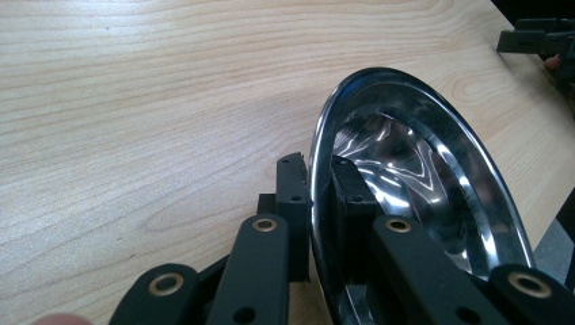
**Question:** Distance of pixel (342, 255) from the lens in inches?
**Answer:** 3.2

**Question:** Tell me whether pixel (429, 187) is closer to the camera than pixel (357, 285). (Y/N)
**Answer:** N

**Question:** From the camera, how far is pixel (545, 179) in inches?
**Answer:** 10.3

